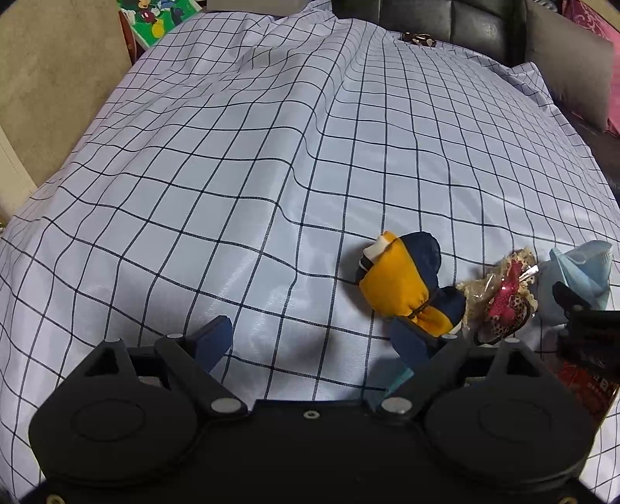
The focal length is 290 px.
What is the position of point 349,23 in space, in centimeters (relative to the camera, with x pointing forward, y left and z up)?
(44.6, -7.5, 46.2)

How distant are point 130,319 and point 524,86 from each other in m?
0.934

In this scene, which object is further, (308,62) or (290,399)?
(308,62)

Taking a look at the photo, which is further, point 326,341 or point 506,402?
point 326,341

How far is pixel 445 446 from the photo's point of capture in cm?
4.3

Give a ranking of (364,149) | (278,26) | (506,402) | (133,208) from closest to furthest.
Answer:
(506,402) → (133,208) → (364,149) → (278,26)

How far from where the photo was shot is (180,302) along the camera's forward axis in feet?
0.606

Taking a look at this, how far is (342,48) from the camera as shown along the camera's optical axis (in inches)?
13.85

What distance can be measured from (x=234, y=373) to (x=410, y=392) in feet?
0.523

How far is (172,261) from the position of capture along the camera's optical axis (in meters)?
0.196

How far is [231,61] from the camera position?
42.2 centimetres

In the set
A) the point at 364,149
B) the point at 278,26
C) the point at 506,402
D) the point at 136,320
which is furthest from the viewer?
the point at 278,26

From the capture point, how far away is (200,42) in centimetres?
41.7

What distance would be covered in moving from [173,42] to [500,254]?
0.668m

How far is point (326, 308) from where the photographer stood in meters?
0.216

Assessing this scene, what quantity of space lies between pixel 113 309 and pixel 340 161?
245 mm

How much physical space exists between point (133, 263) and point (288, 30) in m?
0.462

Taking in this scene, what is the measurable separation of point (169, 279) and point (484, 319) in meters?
0.244

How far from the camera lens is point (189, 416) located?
53 mm

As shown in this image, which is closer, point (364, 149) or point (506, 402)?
point (506, 402)

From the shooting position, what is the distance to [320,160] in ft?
0.911

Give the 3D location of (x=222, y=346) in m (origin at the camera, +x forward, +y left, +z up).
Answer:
(0.123, 0.041, -0.043)

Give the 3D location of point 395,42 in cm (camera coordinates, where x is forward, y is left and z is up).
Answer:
(58.5, -21.6, 54.8)
